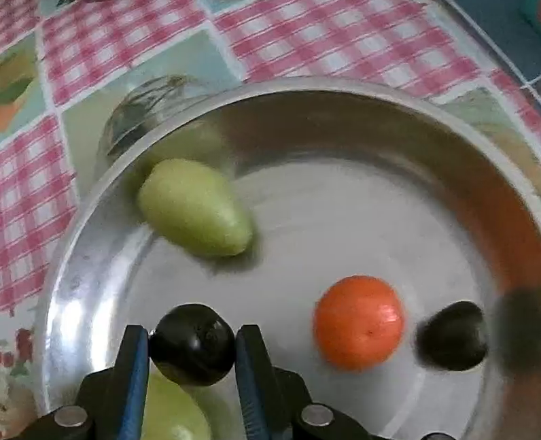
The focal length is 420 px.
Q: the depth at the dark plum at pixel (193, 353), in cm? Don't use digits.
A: Eleven centimetres.
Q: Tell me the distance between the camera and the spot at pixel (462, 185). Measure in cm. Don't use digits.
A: Seventeen centimetres.
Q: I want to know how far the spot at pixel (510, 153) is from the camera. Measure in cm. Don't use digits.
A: Eighteen centimetres.
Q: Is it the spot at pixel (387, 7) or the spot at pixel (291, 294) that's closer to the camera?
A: The spot at pixel (291, 294).
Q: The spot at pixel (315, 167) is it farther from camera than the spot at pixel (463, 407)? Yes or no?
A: Yes.
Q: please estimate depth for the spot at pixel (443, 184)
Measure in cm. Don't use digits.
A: Seventeen centimetres.
